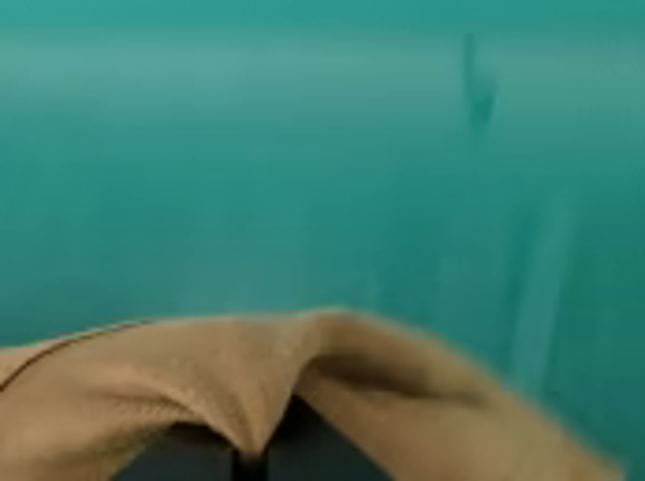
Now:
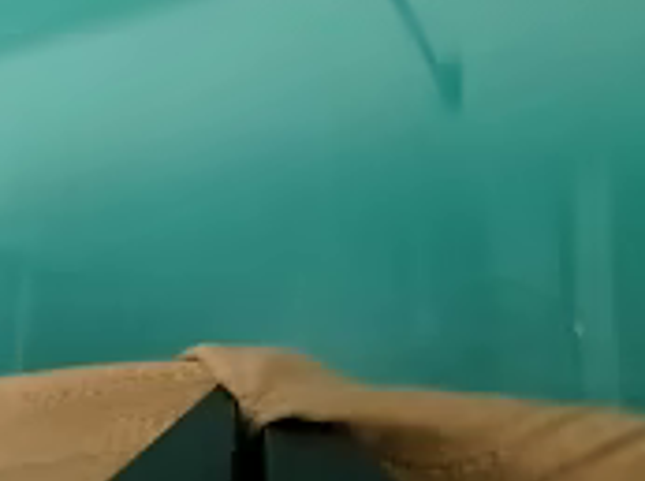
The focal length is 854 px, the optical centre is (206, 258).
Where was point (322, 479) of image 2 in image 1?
on the gripper
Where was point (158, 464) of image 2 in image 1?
on the gripper
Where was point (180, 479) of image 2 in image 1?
on the gripper
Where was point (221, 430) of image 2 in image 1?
on the gripper
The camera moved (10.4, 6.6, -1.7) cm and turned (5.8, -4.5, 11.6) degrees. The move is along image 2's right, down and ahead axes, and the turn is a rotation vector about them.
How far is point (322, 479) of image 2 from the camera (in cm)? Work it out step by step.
Match in image 1: it moves with the camera, so can't triangulate
Estimated depth ~ 14.0 cm
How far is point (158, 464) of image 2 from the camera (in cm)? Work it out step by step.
Match in image 1: it moves with the camera, so can't triangulate
Estimated depth ~ 14.7 cm
